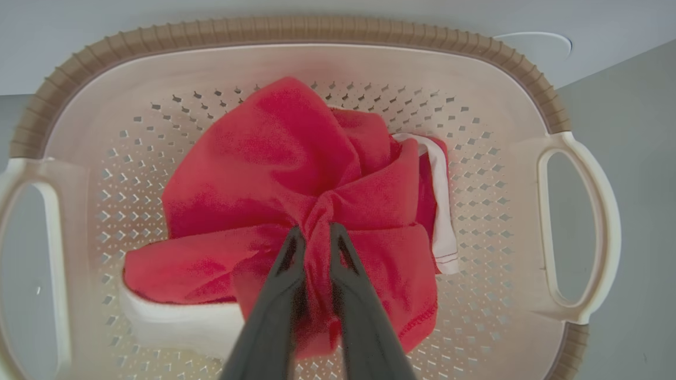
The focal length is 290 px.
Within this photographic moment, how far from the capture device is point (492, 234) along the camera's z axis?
7.19 inches

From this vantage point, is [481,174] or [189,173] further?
[481,174]

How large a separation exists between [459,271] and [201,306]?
0.161 m

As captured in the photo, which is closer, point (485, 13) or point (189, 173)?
point (189, 173)

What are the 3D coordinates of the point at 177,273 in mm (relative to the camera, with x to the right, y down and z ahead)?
(-69, 36, 119)

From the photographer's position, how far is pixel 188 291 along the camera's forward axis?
0.390 feet

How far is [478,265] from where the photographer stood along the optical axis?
0.187 m

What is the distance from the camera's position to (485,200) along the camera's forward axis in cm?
18.6

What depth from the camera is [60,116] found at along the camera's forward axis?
0.387 ft

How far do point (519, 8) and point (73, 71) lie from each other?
0.864 ft

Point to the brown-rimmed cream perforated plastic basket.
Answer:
[303,29]

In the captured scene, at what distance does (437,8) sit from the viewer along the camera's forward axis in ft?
0.631

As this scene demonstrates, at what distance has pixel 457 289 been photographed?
19.3cm

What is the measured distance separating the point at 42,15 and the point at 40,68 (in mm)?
31

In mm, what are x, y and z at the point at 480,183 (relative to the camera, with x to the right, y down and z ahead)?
(92, -4, 187)

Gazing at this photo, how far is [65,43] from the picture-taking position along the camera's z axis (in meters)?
0.143

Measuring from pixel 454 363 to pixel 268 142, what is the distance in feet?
0.557
